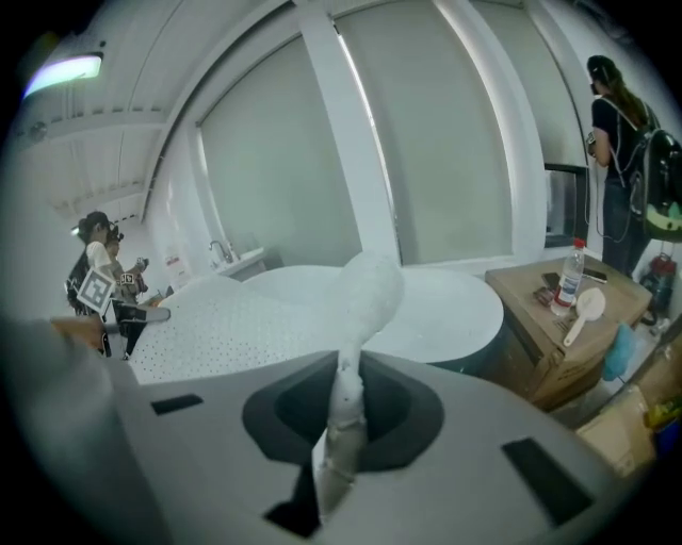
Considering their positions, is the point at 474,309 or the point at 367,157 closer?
the point at 474,309

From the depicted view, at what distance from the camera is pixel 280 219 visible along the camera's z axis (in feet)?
4.135

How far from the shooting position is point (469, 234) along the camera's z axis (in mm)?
887

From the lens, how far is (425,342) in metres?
0.758

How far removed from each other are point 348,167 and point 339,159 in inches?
7.33

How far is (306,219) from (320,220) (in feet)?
0.397

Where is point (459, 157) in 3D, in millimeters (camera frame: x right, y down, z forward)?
(681, -697, 717)

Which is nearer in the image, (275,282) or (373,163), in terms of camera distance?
(373,163)

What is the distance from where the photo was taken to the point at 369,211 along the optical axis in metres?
0.885

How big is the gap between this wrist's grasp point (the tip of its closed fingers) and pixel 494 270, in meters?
0.809

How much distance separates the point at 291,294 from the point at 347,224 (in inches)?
24.50

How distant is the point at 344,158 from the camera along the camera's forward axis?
80.9cm

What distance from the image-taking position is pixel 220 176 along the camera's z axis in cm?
128.6

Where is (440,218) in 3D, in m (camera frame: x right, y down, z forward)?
(0.604, -0.348, 0.913)

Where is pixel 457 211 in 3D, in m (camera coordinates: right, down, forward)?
(0.702, -0.390, 0.858)

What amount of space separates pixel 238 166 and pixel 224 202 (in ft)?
1.456

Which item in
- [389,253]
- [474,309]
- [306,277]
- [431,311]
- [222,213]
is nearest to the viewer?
[474,309]

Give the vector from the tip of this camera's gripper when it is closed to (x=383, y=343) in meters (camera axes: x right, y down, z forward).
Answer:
(0.223, 0.357, 0.775)

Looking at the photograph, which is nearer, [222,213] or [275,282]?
[275,282]

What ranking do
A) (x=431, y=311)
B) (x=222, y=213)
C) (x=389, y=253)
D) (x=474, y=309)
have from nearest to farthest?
(x=474, y=309), (x=431, y=311), (x=389, y=253), (x=222, y=213)

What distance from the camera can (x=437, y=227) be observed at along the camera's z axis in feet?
3.089

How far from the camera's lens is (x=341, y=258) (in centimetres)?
121.8

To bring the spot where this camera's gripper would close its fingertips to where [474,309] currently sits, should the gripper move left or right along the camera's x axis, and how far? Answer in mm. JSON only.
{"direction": "right", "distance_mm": 521}

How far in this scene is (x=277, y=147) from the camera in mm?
1006

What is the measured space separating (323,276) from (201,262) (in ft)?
6.077

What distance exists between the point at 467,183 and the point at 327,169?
0.902m

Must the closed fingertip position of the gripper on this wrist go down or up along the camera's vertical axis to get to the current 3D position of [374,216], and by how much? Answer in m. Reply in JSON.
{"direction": "up", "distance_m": 0.378}
